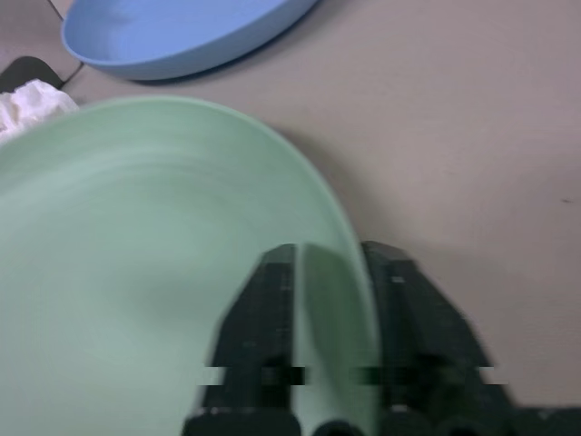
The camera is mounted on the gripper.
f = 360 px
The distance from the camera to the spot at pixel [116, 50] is 20.8cm.
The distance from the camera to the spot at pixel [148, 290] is 12.6cm.
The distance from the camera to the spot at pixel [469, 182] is 11.9cm.
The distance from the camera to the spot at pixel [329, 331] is 9.4cm.
